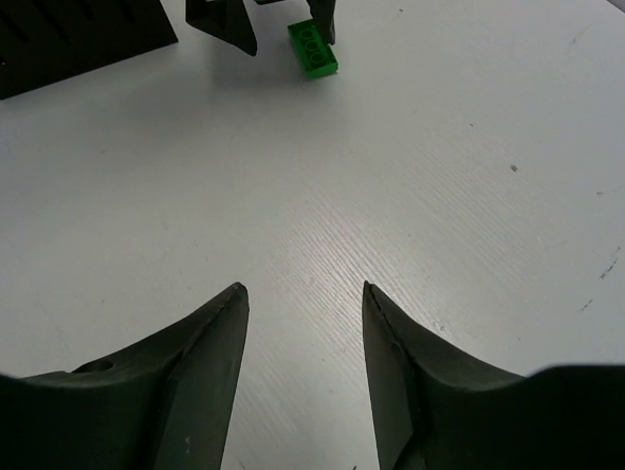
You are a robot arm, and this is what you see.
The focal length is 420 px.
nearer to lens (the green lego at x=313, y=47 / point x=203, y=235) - point x=203, y=235
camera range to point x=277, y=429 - 12 inches
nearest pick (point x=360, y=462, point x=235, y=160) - point x=360, y=462
